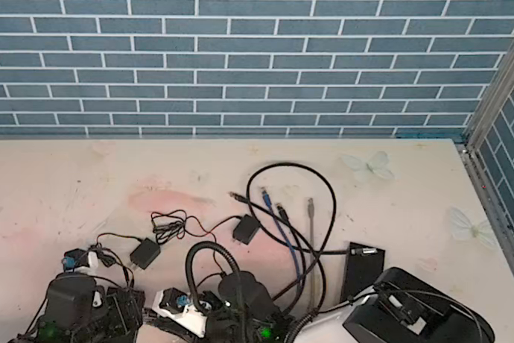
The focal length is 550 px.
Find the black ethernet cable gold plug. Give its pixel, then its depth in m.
(249, 202), 1.116 m
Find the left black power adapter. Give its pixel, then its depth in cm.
(147, 252), 103.0 cm
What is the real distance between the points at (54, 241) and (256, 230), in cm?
39.4
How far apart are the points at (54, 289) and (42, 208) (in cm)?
42.7
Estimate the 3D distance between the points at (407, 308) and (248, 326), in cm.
23.2
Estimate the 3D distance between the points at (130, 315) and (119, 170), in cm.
40.8
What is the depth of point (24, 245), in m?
1.061
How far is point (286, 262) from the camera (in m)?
1.036
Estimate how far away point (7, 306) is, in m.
0.974
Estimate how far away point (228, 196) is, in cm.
114.1
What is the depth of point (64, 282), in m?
0.741
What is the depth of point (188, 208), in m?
1.121
